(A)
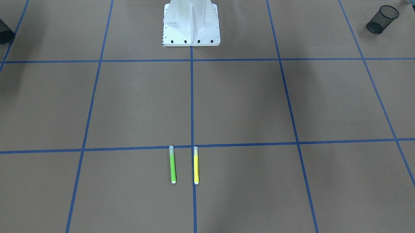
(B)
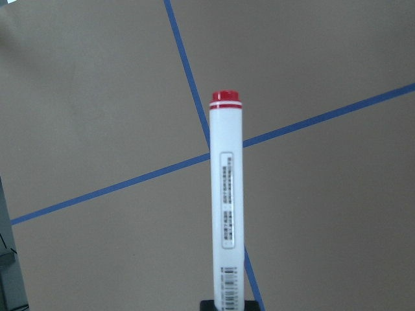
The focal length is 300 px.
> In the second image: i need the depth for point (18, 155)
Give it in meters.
0.552 m.
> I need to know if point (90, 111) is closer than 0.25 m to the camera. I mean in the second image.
No.
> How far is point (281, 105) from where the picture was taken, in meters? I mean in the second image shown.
0.440 m.
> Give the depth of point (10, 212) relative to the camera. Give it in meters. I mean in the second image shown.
0.550 m.
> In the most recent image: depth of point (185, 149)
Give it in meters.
0.474 m.
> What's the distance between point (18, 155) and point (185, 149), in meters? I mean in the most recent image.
0.322 m.
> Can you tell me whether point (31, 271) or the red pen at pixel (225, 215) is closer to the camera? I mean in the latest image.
The red pen at pixel (225, 215).
